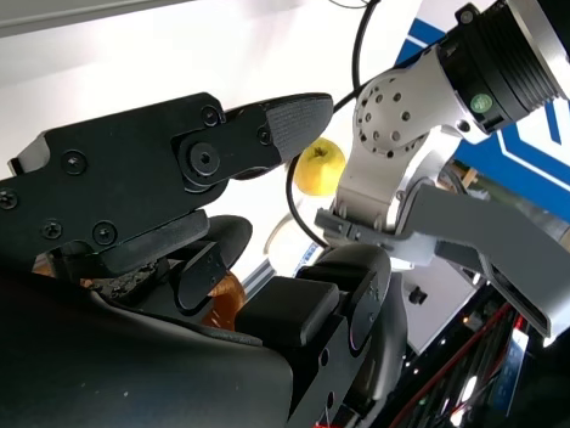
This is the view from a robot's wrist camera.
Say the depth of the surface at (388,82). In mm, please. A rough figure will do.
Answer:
It's about 295 mm away.
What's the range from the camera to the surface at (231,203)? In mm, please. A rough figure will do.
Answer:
Roughly 454 mm.
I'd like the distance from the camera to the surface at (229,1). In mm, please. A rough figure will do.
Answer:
The surface at (229,1) sits about 291 mm away.
